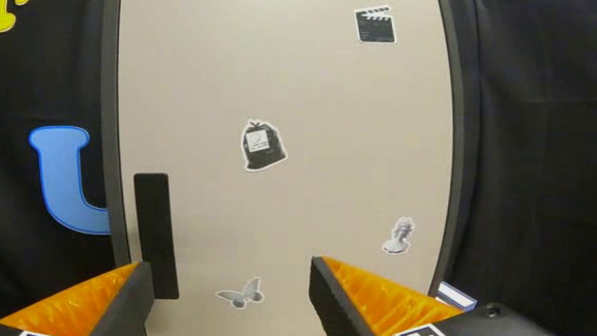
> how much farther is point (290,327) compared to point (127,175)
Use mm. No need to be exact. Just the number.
73
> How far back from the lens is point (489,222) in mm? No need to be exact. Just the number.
879
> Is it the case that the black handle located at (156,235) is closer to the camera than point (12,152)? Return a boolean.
true
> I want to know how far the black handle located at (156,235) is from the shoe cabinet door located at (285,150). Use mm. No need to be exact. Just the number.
140
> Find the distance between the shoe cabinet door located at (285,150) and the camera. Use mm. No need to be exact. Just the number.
287
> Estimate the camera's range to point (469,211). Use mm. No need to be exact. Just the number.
952
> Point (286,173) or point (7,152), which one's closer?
point (286,173)
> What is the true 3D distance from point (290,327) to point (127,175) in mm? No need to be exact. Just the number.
245
